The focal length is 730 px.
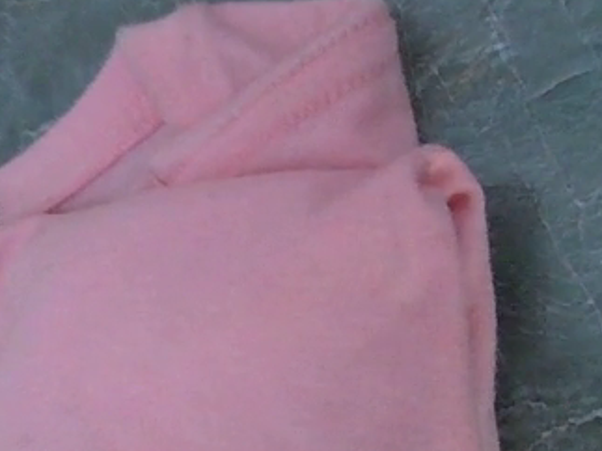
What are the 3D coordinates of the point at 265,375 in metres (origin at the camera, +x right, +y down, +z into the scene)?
(-0.007, 0.028, 0.136)

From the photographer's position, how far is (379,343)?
0.416 feet

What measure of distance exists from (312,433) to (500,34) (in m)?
0.08

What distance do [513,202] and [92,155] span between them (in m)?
0.10

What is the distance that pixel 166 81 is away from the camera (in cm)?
16.2

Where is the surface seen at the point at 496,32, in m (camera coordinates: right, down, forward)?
(0.034, -0.034, 0.137)

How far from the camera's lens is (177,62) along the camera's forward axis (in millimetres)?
160

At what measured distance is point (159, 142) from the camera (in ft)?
0.55

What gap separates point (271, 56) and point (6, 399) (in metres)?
0.10

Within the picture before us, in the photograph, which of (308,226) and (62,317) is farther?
(62,317)

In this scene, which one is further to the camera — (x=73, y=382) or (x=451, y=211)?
(x=73, y=382)

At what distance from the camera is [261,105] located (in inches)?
5.71

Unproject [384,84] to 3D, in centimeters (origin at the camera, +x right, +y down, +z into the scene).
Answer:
(1.5, -2.6, 14.1)

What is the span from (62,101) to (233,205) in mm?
82

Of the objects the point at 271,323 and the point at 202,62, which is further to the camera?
the point at 202,62

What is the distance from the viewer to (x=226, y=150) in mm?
148

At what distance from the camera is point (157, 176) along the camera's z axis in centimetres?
16.4

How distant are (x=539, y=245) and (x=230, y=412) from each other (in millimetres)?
65

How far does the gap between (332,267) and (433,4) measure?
5.4 centimetres

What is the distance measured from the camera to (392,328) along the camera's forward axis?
12.6cm

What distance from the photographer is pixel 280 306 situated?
5.27 inches
